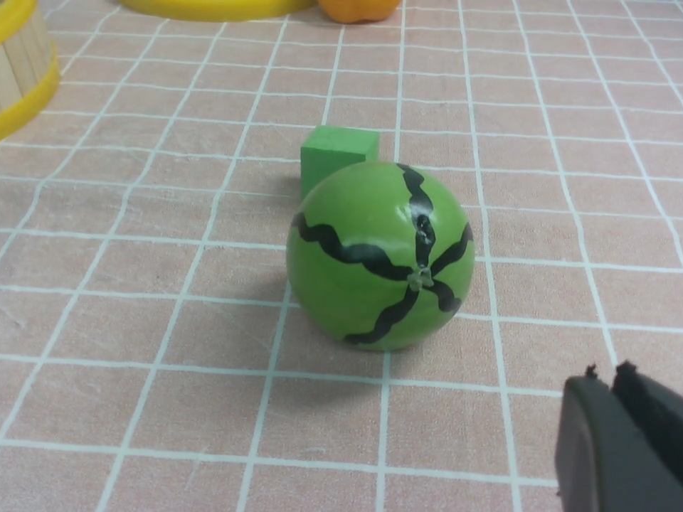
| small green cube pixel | (338, 153) |
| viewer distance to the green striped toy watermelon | 20.1cm |
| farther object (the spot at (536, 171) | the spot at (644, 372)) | the spot at (536, 171) |
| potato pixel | potato not found |
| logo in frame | no |
